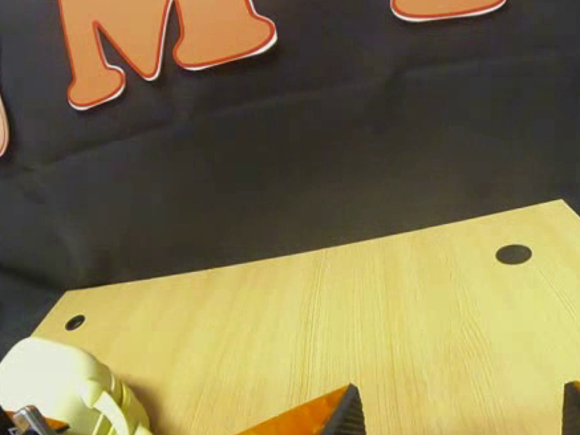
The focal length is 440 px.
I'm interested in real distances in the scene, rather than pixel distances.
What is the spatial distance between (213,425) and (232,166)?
1.350ft

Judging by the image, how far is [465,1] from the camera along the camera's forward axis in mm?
457

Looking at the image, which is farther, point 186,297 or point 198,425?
point 186,297

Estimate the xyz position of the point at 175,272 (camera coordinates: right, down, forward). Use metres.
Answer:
(-0.230, 0.118, 0.812)

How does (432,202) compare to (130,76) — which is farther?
(432,202)

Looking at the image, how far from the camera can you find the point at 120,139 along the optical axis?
64.9cm

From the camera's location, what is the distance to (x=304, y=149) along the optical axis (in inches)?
24.47

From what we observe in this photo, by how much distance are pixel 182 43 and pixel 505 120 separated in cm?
48.4

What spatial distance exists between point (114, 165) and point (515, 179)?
2.177ft

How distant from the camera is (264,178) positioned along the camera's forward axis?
2.169 ft

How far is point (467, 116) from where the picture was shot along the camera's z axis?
553mm

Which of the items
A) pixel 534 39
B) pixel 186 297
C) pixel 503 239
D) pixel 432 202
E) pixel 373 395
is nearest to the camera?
pixel 373 395

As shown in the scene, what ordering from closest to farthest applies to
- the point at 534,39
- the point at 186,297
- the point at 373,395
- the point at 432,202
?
the point at 373,395, the point at 534,39, the point at 432,202, the point at 186,297

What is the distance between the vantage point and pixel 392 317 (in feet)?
1.661

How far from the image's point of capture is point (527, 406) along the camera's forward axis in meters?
0.310

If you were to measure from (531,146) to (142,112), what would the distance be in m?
0.603

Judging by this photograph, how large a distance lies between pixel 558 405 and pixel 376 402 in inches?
7.02

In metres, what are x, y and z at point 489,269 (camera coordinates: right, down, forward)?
(0.262, 0.082, 0.521)

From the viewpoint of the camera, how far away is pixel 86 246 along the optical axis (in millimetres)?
808

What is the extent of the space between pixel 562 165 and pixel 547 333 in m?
0.350

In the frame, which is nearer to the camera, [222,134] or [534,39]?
[534,39]

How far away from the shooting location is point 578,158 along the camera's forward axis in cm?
55.7

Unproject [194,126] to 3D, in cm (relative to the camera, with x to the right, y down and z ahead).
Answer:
(-15.1, -14.7, 62.0)
